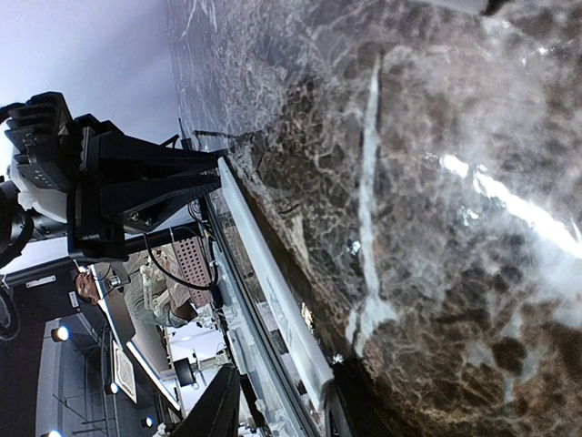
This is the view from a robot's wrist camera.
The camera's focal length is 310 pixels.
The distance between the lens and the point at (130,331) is 39 in.
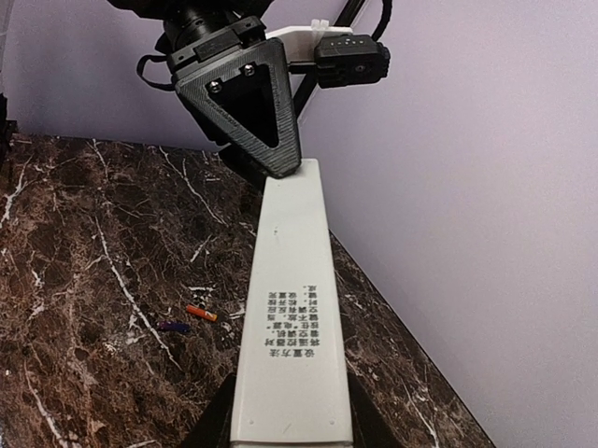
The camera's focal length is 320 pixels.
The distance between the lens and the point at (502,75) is 19 in.
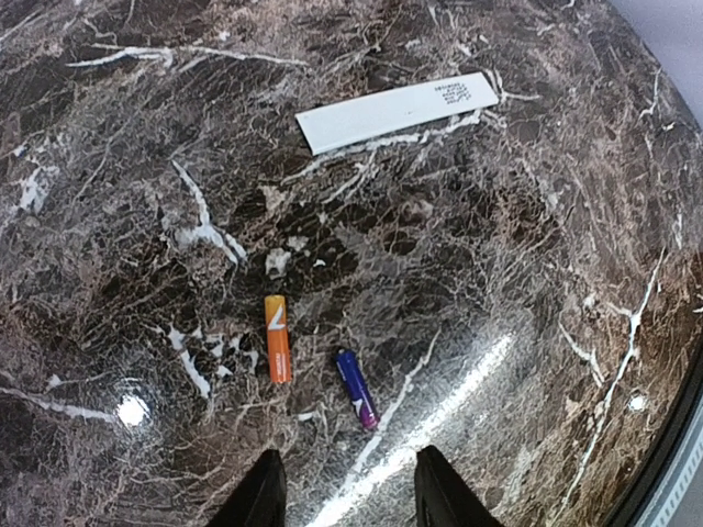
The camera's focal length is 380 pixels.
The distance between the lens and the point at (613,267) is 10 in.
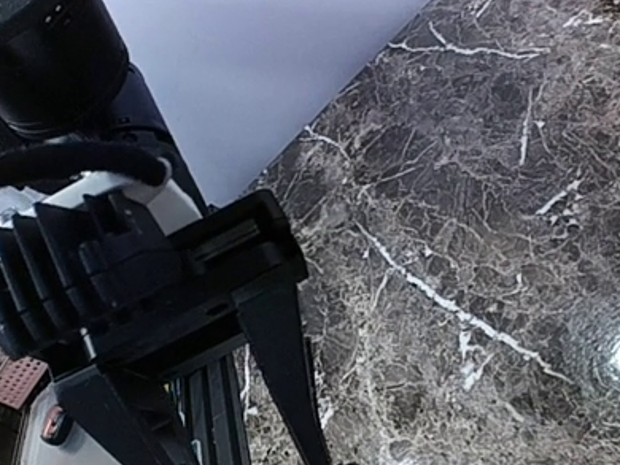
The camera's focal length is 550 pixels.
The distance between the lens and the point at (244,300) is 6 in.
